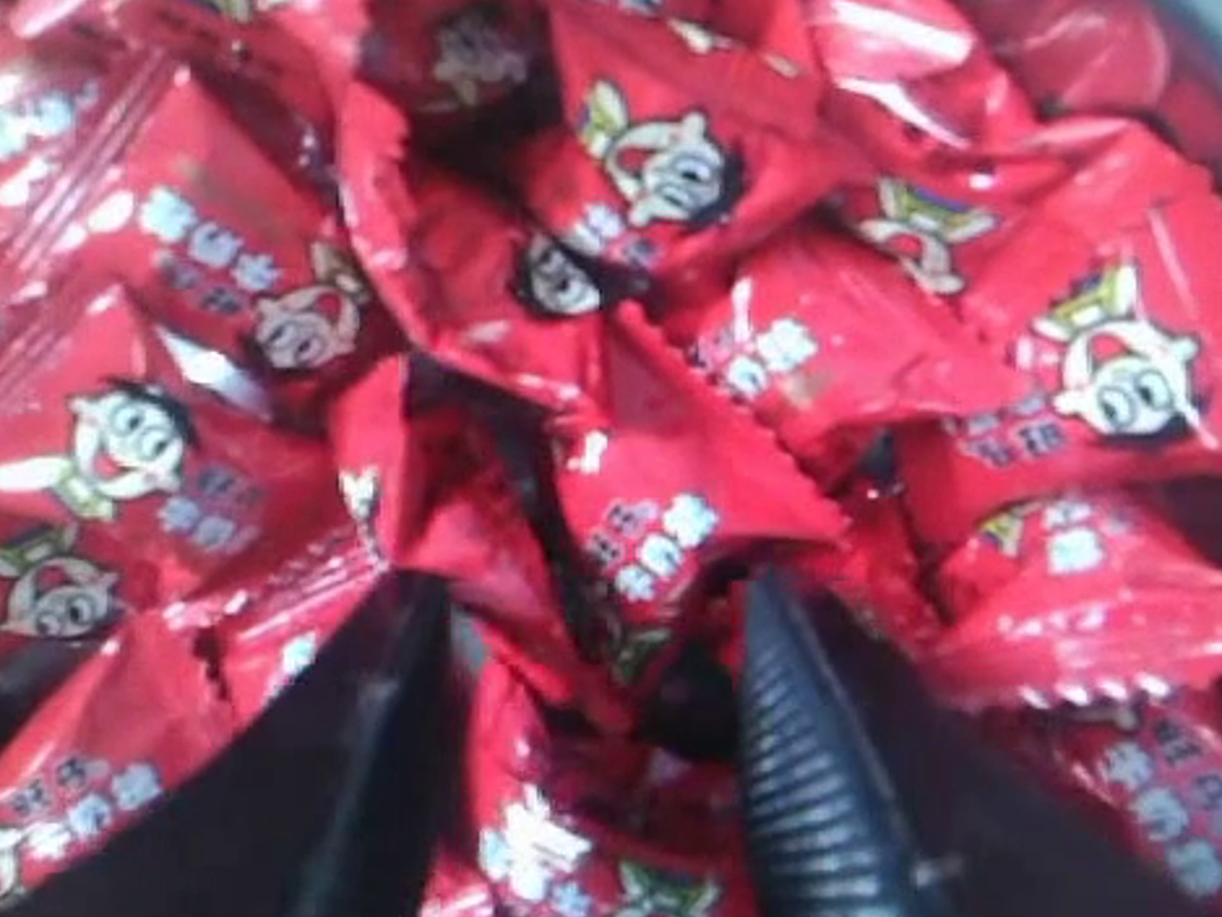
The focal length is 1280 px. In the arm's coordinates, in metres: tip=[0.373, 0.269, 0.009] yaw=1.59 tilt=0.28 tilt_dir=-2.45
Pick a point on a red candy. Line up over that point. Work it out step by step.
Red candy: at (134, 722)
Spot straight below the gripper: (615, 614)
Offset right in the picture ≈ -0.054 m
Offset up in the picture ≈ -0.018 m
Picture right, in the arm's axes = (cos(yaw), sin(yaw)) = (cos(1.59), sin(1.59)) = (-0.019, 1.000)
Picture up, in the arm's axes = (-sin(yaw), cos(yaw)) = (-1.000, -0.019)
Move = offset right × picture right + offset up × picture up = -0.054 × (-0.019, 1.000) + (-0.018) × (-1.000, -0.019) = (0.019, -0.054) m
New position = tip + move = (0.373, 0.269) + (0.019, -0.054) = (0.392, 0.215) m
Distance to move = √(0.019² + (-0.054)²) = 0.057 m
Lined up before moving (within 0.02 m)? 0.057 ≥ 0.02, so no
